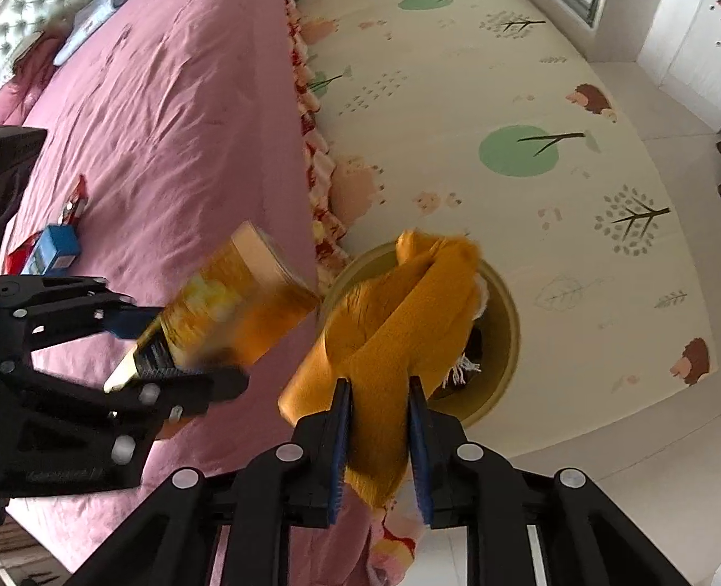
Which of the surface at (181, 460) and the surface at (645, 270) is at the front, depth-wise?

the surface at (181, 460)

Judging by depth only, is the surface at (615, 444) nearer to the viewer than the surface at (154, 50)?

no

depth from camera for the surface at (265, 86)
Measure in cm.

about 44.9 centimetres

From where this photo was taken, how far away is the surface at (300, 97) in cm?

about 66.9 centimetres

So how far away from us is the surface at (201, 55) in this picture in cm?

about 35.2 centimetres

